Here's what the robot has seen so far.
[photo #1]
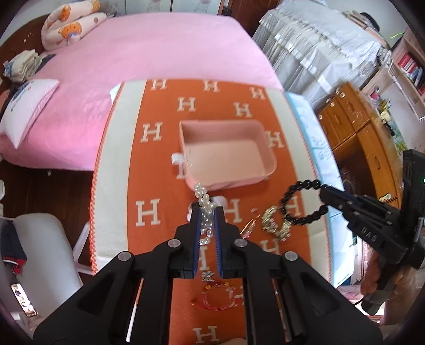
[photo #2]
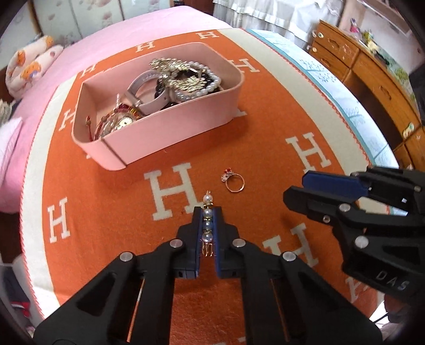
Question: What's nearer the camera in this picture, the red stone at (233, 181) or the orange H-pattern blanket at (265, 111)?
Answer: red stone

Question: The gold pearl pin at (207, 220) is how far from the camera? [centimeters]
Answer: 11.4

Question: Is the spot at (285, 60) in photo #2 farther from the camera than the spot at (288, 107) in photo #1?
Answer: no

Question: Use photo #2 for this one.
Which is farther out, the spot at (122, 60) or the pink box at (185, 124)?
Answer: spot at (122, 60)

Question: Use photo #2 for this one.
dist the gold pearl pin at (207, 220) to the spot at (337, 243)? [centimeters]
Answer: 14.2

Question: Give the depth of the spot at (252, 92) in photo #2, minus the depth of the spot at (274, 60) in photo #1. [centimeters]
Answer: -123.8

